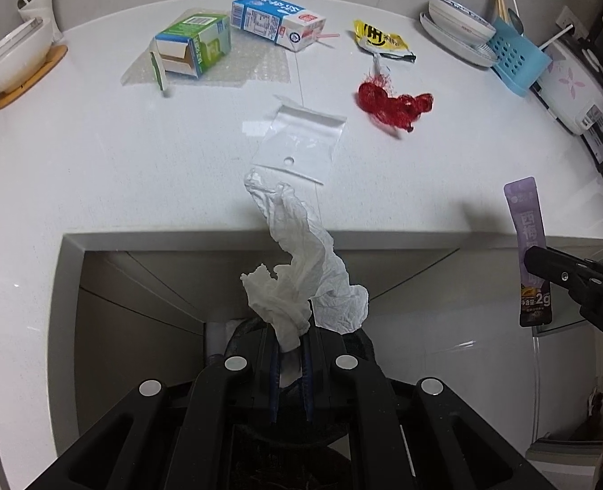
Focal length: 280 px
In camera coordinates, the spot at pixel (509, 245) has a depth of 24.9 centimetres.
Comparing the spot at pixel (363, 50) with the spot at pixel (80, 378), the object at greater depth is the spot at pixel (363, 50).
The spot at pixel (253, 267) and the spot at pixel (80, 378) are 23.4 centimetres apart.
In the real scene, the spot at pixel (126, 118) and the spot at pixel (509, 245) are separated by 42.7 centimetres, point to point.
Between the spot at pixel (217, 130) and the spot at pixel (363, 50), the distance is 25.7 centimetres.
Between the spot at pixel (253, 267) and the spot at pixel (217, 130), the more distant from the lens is the spot at pixel (253, 267).
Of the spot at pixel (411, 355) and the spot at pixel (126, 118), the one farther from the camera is the spot at pixel (411, 355).
